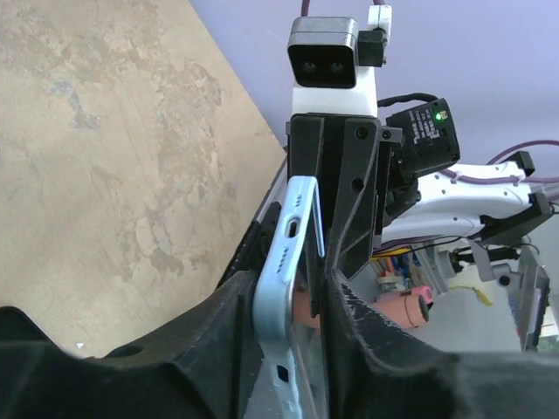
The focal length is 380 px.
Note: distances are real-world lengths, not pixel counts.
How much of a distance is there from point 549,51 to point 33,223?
73.7 cm

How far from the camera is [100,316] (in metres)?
0.36

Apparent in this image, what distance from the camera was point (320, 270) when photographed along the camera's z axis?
20.9cm

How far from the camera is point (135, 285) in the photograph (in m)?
0.40

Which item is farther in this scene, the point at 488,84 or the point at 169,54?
the point at 488,84

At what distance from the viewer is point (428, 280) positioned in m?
1.39

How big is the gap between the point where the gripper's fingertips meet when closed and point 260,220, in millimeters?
477

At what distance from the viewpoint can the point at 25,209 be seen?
33.8 cm

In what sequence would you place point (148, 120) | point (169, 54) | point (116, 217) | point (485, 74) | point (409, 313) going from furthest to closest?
point (409, 313), point (485, 74), point (169, 54), point (148, 120), point (116, 217)

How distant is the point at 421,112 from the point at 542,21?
0.43 metres

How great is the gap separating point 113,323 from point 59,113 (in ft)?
0.71

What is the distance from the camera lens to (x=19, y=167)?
0.35m

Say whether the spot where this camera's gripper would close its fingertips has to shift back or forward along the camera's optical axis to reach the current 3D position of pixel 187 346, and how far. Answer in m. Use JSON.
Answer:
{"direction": "back", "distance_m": 0.074}

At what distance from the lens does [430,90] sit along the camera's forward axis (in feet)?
2.15

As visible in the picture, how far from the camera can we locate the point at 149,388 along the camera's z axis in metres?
0.05

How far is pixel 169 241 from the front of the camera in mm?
457

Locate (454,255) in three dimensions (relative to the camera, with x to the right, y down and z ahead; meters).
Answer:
(0.677, 0.177, 1.396)

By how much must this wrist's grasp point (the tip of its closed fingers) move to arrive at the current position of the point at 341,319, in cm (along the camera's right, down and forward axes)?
(1.1, 0.0, -5.7)

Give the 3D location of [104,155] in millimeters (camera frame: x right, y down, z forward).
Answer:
(-188, -58, 421)

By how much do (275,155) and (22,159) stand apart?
0.45m

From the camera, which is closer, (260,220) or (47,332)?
(47,332)

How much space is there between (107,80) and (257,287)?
0.42 metres

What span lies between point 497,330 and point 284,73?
101.90 inches

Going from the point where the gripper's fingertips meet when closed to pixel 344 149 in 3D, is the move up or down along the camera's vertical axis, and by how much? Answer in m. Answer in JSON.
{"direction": "up", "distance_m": 0.064}

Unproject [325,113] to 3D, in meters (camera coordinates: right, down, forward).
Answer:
(0.032, -0.065, 0.253)

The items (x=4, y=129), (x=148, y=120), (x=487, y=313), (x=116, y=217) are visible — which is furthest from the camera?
(x=487, y=313)

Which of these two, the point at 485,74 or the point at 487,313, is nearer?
the point at 485,74
